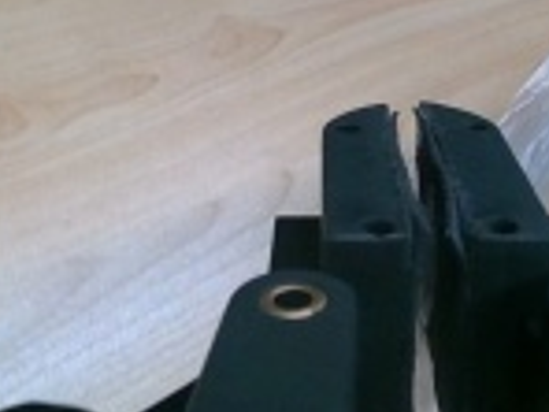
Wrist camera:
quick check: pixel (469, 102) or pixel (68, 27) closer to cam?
Pretty sure it's pixel (68, 27).
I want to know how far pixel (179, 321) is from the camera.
Roughly 24.8 cm.
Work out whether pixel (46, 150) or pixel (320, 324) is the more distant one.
pixel (46, 150)
